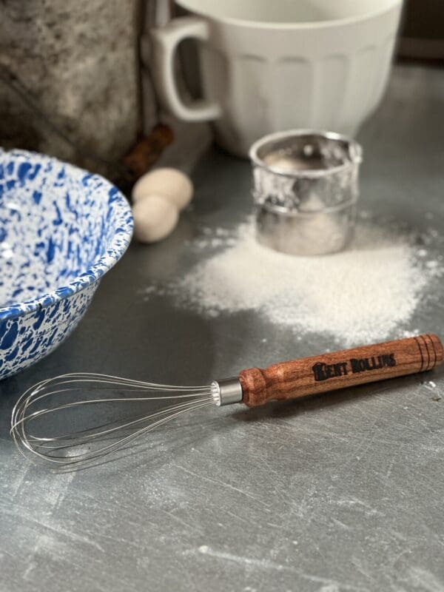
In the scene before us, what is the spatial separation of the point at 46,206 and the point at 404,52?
0.68 meters

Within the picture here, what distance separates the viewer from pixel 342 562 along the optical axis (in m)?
0.43

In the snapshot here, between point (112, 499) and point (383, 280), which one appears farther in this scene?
point (383, 280)

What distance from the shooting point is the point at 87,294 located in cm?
52

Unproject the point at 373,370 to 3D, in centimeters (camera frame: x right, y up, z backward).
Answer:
(10, -5, -54)

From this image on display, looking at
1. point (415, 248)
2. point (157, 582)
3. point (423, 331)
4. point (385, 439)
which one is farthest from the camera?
point (415, 248)

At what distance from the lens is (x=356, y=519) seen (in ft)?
1.49

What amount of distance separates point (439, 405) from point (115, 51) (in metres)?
0.45

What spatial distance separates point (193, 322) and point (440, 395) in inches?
7.7

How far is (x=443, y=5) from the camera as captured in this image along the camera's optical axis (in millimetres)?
1133

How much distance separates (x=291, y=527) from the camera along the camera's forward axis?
0.45 m

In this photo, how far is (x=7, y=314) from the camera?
0.46m

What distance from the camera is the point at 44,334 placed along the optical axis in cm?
50

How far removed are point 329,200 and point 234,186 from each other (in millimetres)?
173

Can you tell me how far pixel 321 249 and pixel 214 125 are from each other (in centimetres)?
24

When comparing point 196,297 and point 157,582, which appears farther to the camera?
point 196,297

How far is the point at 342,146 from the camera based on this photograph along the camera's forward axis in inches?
29.3

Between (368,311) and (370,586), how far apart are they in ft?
0.85

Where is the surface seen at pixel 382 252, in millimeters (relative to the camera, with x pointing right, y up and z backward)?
(143, 39, -715)

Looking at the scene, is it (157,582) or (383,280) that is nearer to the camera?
(157,582)

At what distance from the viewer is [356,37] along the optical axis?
2.50 ft

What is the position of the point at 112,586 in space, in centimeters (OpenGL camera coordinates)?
(-6, -15, -42)

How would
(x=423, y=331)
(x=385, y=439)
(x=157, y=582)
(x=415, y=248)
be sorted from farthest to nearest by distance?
(x=415, y=248)
(x=423, y=331)
(x=385, y=439)
(x=157, y=582)
